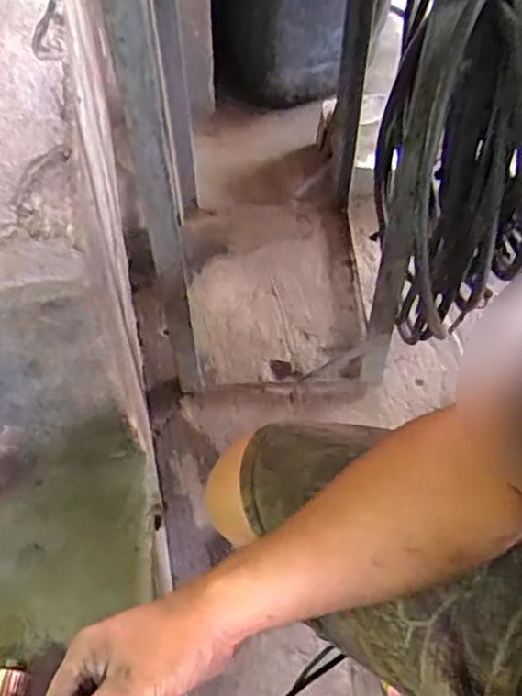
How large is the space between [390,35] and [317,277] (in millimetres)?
877

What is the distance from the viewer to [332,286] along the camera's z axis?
125.0 centimetres

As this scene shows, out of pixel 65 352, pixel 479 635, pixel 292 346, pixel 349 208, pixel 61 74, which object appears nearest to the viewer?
pixel 479 635

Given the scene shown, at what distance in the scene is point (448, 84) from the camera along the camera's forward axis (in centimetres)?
59.3

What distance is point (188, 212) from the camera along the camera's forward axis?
54.89 inches

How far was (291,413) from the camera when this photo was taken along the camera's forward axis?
1068mm

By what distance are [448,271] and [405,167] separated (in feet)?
0.421

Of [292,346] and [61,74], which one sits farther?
[292,346]

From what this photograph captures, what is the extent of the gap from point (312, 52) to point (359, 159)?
249mm

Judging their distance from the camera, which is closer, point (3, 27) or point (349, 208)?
point (3, 27)

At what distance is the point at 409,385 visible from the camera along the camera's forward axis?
110.6 cm

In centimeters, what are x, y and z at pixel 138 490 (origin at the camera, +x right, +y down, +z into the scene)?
(-13.3, 15.5, 68.7)

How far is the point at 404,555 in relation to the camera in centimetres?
43.4

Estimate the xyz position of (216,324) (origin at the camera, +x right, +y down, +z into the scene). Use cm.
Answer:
(-7.8, -3.7, 112.7)

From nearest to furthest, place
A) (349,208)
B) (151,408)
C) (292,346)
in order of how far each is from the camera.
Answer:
1. (151,408)
2. (292,346)
3. (349,208)

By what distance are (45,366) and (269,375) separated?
60.0 centimetres

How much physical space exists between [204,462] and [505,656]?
1.964 feet

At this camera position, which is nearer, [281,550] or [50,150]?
[281,550]

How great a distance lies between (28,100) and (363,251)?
0.808m

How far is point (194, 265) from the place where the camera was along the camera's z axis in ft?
4.059

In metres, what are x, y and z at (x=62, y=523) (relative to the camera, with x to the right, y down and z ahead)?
(-0.209, 0.185, 0.664)

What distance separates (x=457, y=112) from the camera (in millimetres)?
702

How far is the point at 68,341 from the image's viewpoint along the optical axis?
21.11 inches
